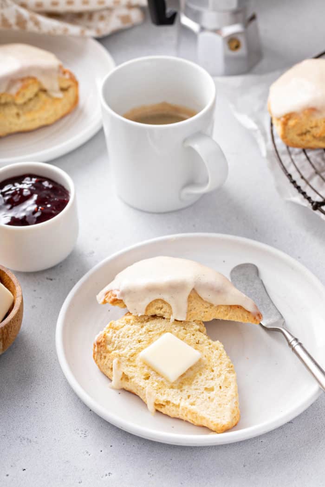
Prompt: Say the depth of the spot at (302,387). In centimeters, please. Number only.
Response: 53.3

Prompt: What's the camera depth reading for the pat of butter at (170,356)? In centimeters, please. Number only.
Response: 53.0

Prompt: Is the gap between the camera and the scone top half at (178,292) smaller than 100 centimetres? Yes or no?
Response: yes

